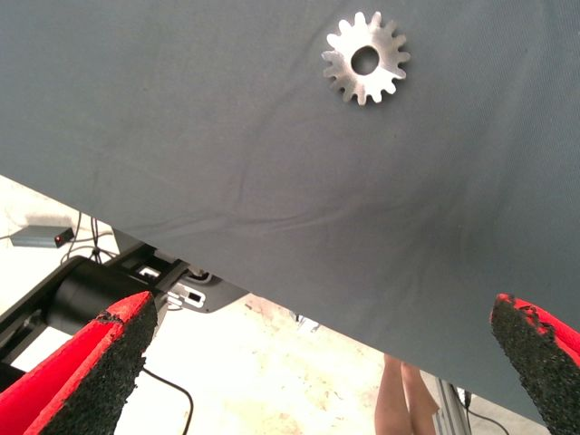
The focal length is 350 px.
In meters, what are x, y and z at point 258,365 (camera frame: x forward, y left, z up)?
(1.678, 0.179, -0.741)

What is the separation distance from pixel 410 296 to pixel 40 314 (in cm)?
56.0

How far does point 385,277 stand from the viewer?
294mm

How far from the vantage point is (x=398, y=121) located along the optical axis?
0.24 meters

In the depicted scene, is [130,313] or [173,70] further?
[173,70]

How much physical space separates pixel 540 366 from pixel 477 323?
0.819 feet

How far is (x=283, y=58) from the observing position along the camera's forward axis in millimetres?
230

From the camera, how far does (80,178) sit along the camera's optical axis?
0.984 feet

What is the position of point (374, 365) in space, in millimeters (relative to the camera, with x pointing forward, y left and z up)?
(1566, -358, -693)

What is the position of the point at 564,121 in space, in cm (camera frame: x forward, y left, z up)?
(22.0, -17.1, 5.8)

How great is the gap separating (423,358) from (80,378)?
0.32 meters

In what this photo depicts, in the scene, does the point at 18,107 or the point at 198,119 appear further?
the point at 18,107

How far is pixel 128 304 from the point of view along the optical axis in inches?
3.35

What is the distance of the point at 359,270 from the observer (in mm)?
296

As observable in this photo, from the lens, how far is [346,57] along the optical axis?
198mm

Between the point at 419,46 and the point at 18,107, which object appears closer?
the point at 419,46

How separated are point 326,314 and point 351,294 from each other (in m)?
0.03

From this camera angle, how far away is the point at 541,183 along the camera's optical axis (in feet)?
0.78

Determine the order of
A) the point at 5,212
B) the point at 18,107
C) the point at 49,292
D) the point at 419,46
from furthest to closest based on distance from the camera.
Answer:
the point at 5,212 > the point at 49,292 > the point at 18,107 > the point at 419,46

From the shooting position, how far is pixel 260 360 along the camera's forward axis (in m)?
1.66

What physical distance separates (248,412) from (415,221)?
192.1 cm

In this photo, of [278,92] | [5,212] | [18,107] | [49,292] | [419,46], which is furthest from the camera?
[5,212]

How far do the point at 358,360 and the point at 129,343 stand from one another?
1650 millimetres
